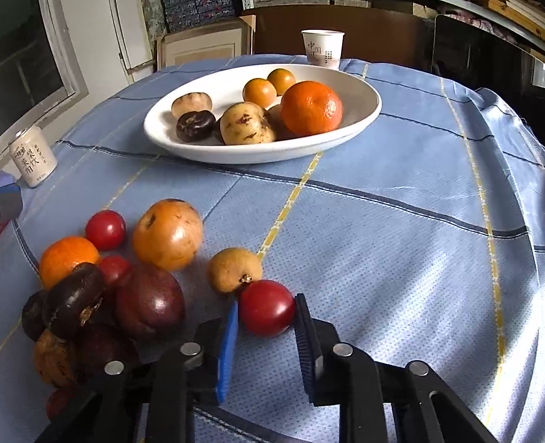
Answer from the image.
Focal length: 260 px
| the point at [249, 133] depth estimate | 17.0 centimeters. |
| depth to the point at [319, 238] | 15.8 centimeters. |
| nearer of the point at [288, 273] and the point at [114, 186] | The point at [288, 273]. |
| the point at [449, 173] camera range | 19.5 centimeters. |
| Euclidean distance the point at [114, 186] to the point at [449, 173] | 32.7 centimeters. |
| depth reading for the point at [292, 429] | 8.6 centimeters. |
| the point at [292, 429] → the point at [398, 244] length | 12.4 centimeters. |
